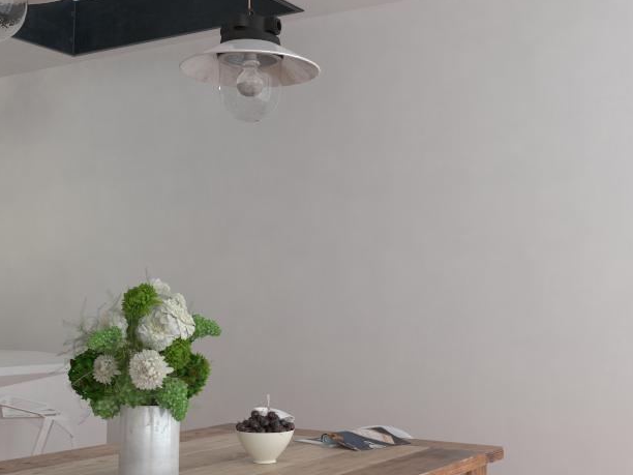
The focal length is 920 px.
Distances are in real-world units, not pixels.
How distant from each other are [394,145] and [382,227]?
0.37 metres

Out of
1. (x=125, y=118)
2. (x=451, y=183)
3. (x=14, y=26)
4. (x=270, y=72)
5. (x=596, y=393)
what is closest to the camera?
(x=14, y=26)

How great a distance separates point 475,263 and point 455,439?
0.74 m

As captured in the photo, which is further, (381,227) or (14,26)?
(381,227)

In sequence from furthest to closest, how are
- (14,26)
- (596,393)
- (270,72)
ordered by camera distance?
1. (596,393)
2. (270,72)
3. (14,26)

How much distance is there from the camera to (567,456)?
3.58 metres

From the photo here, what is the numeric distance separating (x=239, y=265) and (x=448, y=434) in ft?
4.40

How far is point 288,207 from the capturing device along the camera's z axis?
4391 millimetres

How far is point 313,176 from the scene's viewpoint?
432 centimetres

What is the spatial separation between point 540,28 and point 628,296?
3.79 ft

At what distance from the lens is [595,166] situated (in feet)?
11.8

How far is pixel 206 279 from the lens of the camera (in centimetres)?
463

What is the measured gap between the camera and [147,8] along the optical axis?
480cm

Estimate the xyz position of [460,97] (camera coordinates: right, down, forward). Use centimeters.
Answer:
(62, -60, 393)

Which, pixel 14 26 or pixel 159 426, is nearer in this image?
pixel 14 26

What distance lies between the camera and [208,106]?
4.71 m

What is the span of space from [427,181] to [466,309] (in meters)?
0.59

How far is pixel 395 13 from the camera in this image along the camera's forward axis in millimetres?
4140

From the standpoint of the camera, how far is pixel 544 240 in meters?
3.69

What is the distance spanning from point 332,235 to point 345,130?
488 mm

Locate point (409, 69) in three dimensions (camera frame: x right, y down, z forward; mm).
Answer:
(415, -750, 4083)

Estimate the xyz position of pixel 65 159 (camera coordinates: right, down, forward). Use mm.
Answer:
(-1424, -441, 5254)

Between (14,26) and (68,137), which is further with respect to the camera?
(68,137)
